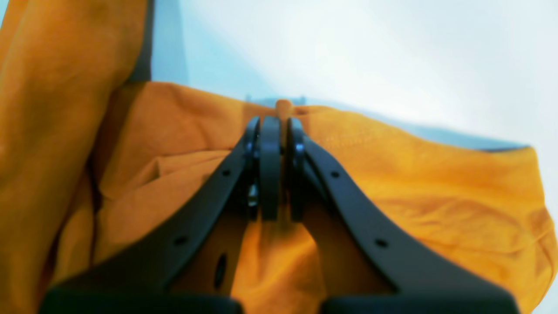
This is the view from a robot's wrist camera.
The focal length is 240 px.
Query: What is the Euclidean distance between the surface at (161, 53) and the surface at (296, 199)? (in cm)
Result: 10.7 cm.
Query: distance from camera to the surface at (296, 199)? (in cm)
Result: 9.5 cm.
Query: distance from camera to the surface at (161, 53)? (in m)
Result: 0.129 m.
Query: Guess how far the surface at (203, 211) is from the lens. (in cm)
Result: 6.7 cm.
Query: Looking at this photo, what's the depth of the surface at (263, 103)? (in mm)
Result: 134 mm.
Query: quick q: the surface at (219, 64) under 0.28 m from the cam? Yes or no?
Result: Yes.
